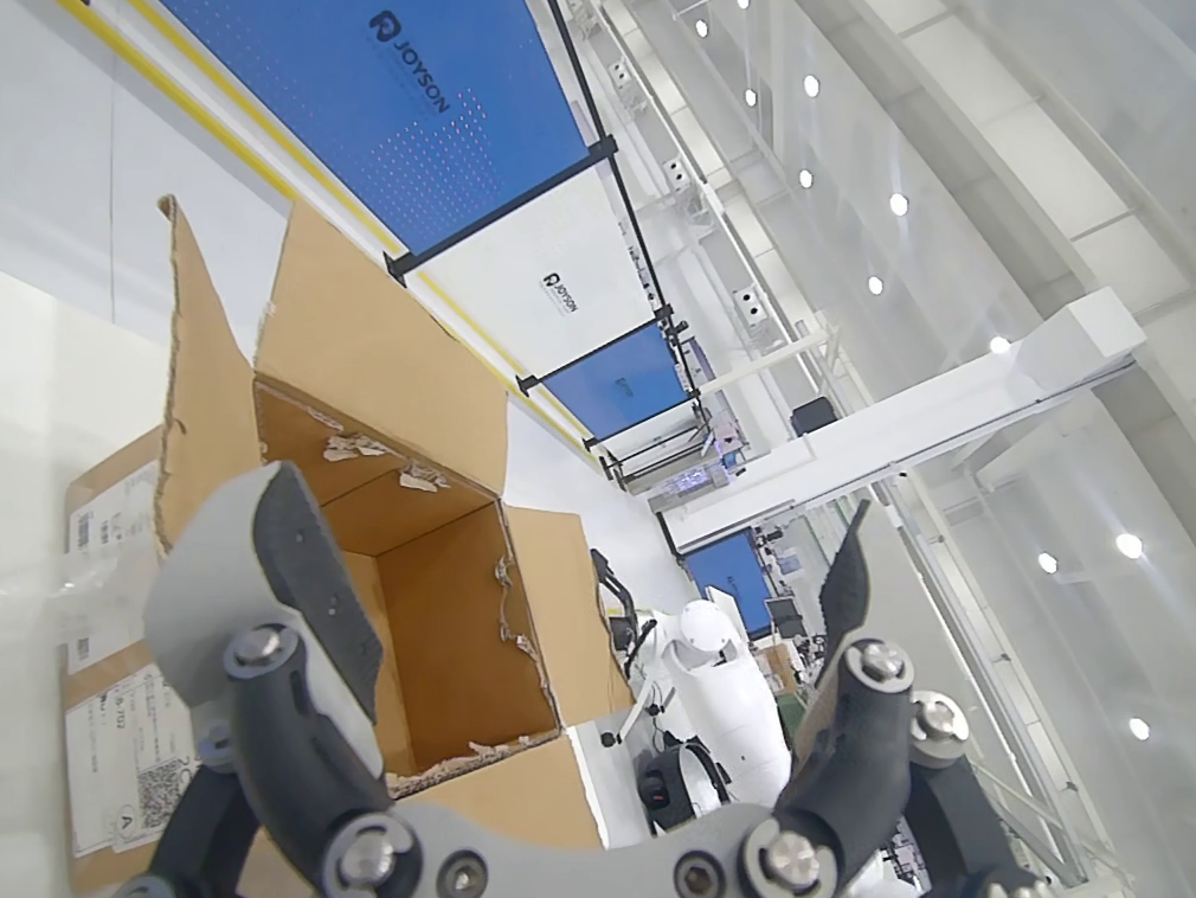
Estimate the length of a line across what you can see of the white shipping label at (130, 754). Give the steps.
True span ≈ 8.1 cm
Edges: (125, 679), (138, 845)
Span in pixels = √((138 − 125)² + (845 − 679)²) = 167 px
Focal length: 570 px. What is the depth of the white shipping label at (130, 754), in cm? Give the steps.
Distance = focal length × true span / span in pixels = 570 × 8.1 / 167 = 27.6 cm
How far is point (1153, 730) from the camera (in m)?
5.972
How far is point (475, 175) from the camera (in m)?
2.343
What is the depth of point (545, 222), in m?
2.680
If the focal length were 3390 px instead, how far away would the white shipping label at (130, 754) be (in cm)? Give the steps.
Distance = focal length × true span / span in pixels = 3390 × 8.1 / 167 = 164.4 cm
